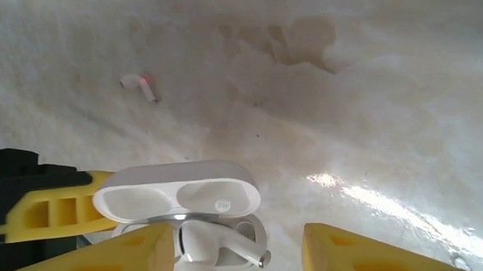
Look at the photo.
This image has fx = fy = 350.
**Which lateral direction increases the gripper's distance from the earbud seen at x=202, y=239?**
right

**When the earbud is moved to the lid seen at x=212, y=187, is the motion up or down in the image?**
up

